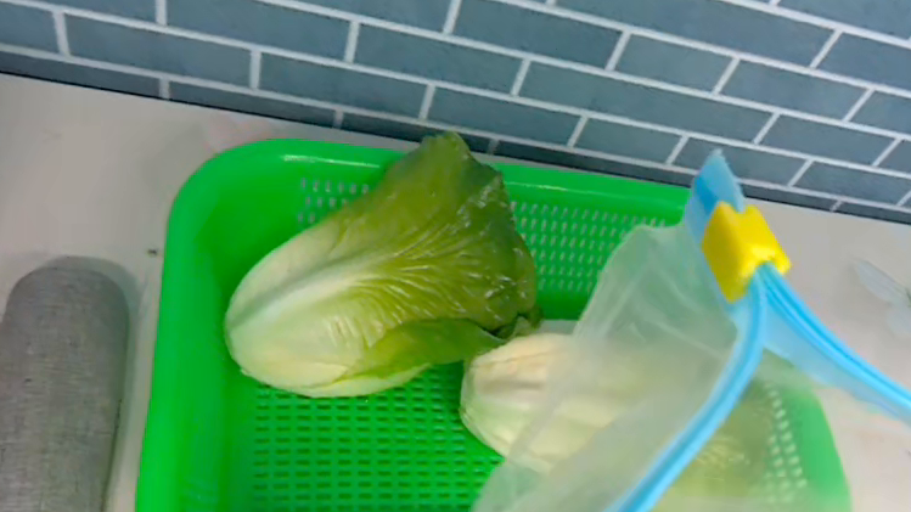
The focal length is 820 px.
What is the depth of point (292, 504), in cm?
46.1
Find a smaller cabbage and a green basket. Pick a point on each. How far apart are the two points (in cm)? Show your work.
Smaller cabbage: at (401, 286), depth ≈ 43.5 cm
Green basket: at (304, 504), depth ≈ 46.3 cm
Offset in the image plane ≈ 12.9 cm
Depth offset = 46.3 − 43.5 = 2.8 cm
Total distance = √(offset in the image plane² + depth offset²) = √(12.9² + 2.8²) = 13.2 cm
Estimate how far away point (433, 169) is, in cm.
45.0
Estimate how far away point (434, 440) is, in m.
0.508
